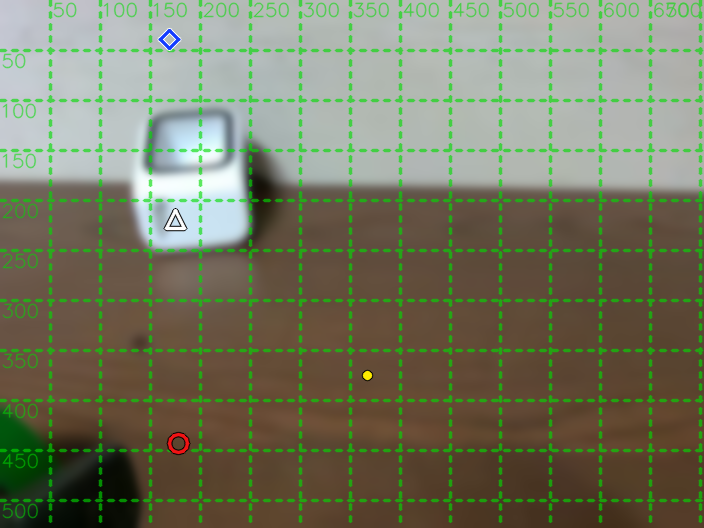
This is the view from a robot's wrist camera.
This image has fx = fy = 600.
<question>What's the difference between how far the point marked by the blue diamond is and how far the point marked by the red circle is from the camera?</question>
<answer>0.240 meters</answer>
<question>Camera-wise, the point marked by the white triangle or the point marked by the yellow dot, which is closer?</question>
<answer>the point marked by the yellow dot</answer>
